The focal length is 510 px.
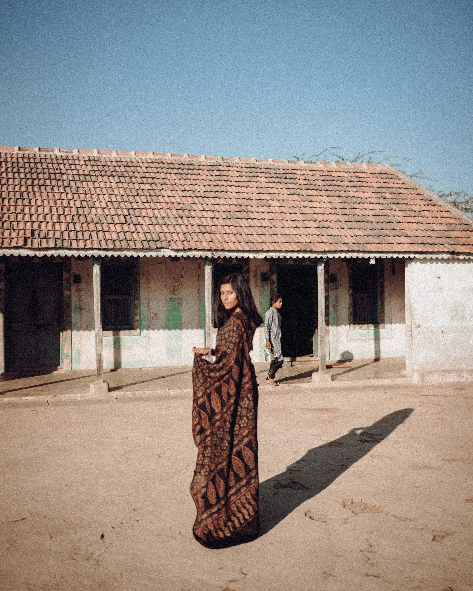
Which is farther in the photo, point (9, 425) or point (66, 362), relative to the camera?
point (66, 362)

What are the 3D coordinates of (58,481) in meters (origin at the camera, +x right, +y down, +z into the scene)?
(-1.74, 1.82, 5.05)

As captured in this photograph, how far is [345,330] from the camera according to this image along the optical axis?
13102mm

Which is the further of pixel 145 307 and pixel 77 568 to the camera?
pixel 145 307

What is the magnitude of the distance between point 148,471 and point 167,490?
574mm

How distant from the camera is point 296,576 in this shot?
3285mm

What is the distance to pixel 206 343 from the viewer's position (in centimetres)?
1038

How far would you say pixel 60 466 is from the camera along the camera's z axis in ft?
18.1

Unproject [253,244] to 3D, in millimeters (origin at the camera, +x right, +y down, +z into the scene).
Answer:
(339, -1001, 10023)

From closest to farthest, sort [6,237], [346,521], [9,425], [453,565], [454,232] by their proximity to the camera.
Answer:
[453,565], [346,521], [9,425], [6,237], [454,232]

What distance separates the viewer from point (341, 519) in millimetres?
4137

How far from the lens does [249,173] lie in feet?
42.8

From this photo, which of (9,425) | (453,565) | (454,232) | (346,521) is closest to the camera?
(453,565)

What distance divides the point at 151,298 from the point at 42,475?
705 centimetres

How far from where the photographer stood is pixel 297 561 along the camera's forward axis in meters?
3.47

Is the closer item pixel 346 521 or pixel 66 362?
pixel 346 521

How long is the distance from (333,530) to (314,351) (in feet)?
31.3

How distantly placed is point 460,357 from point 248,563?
28.7ft

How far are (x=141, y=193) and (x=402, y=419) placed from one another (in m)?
7.24

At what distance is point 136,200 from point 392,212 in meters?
5.82

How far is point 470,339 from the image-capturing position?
10.9 m

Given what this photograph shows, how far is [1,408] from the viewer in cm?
844

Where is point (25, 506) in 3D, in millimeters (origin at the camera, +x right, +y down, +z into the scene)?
(-1817, 1818, 4430)
